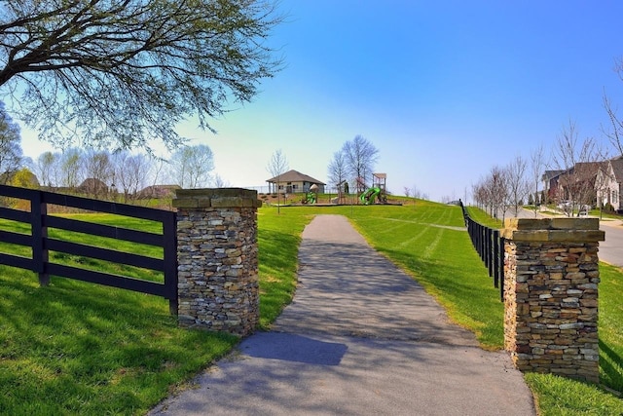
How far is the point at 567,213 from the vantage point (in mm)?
20828

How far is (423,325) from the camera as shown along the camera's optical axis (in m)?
6.03

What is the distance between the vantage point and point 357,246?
51.5 feet

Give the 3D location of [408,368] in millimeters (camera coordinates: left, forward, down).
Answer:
(-1027, 4355, 1703)

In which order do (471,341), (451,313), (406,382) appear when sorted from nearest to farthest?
(406,382), (471,341), (451,313)

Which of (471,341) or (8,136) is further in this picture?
(8,136)

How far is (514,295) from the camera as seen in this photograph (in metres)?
4.54

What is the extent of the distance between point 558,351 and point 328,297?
4.12 m

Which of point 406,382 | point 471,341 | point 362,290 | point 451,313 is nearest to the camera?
point 406,382

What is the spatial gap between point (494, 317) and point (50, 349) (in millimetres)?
6204

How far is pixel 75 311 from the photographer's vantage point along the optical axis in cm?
493

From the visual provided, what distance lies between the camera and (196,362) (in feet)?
13.8

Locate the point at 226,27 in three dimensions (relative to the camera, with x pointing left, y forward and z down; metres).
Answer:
(1.83, 8.84, -3.87)

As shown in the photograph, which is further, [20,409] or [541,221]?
[541,221]

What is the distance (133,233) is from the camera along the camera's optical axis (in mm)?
5531

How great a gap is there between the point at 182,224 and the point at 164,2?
497 centimetres

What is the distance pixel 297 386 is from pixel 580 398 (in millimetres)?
2629

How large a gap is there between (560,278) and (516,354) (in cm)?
95

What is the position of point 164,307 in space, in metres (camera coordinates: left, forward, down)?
(2.09, 5.87, 1.42)

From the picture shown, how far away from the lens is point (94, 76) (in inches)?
366

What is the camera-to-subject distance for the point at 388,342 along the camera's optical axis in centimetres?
523

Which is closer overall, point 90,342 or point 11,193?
point 90,342

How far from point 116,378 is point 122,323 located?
1206 millimetres
